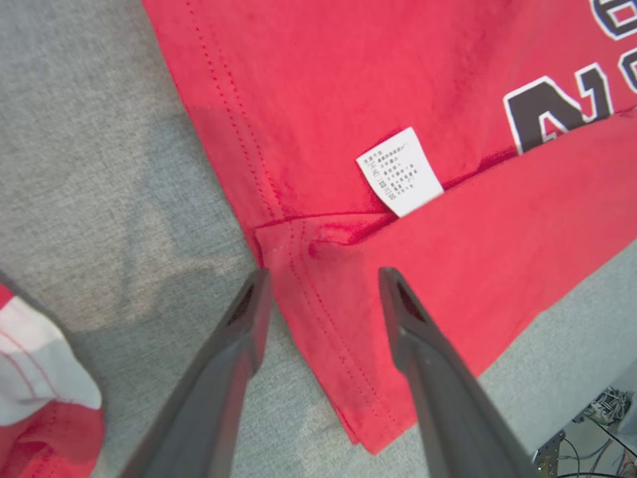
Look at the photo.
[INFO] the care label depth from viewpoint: 13.3 cm
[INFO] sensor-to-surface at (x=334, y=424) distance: 14.7 cm
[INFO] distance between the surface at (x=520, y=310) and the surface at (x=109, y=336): 18.9 cm
